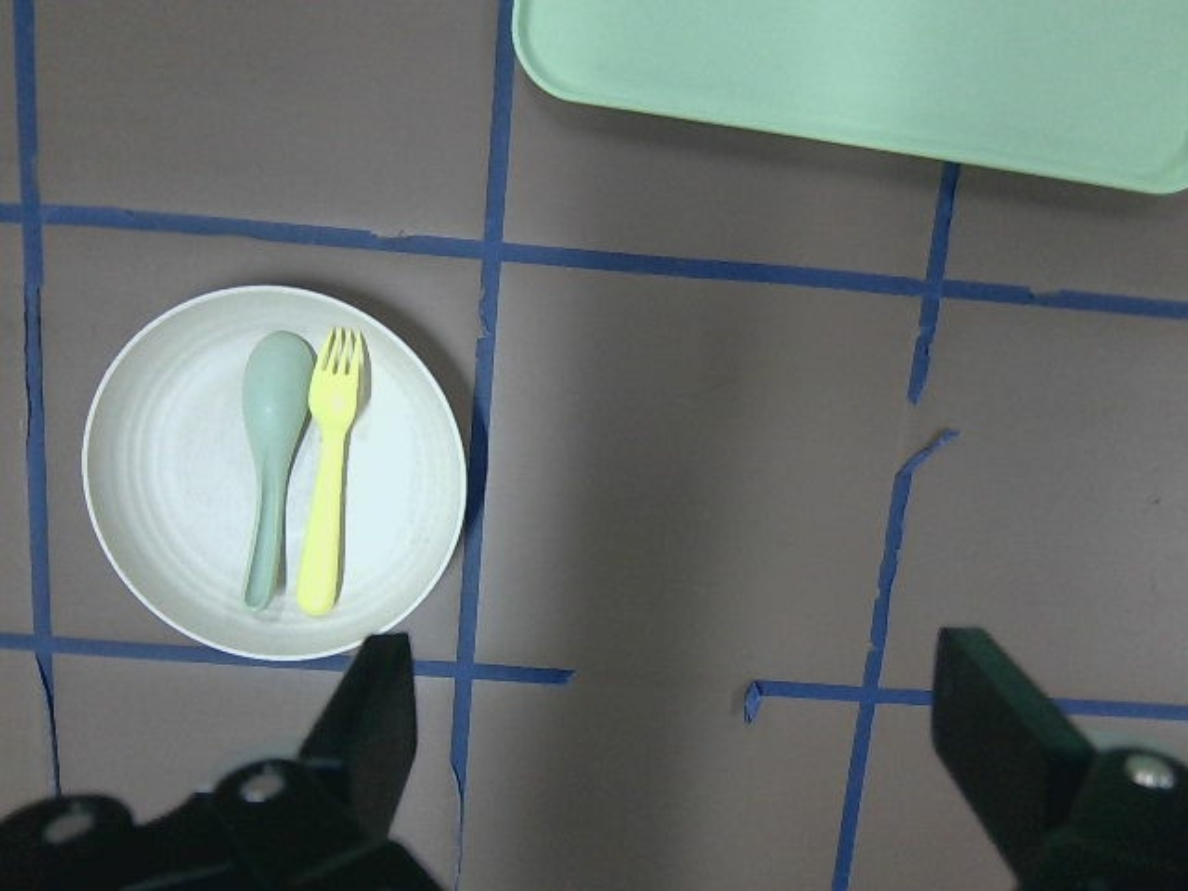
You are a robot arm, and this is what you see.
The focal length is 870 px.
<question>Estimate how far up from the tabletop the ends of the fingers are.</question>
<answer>12.8 in</answer>
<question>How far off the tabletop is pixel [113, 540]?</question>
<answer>0.6 in</answer>
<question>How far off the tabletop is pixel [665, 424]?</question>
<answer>0.0 in</answer>
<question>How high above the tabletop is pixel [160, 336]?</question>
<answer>0.7 in</answer>
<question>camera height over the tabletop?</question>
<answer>18.6 in</answer>
